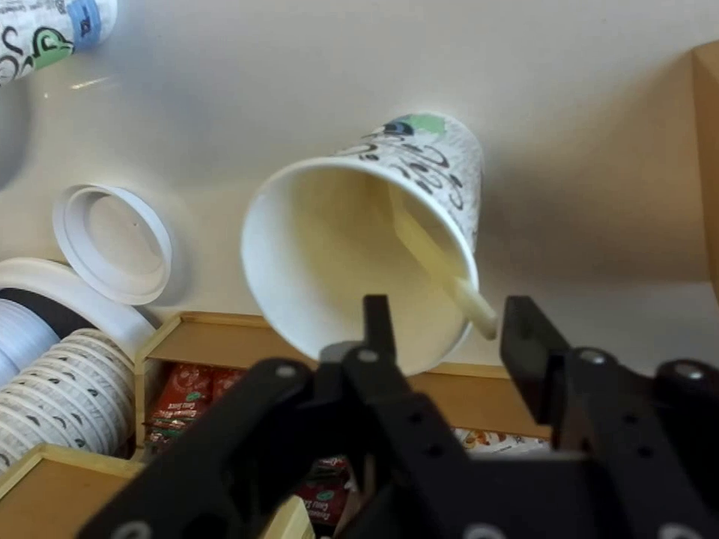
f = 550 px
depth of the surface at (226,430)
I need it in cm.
around 9.9 centimetres
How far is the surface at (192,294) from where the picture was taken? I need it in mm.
around 395 millimetres
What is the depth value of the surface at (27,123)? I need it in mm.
around 364 millimetres
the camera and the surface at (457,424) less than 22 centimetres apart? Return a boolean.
false
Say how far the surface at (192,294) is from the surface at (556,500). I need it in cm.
around 34.4 centimetres
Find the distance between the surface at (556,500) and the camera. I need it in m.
around 0.087 metres
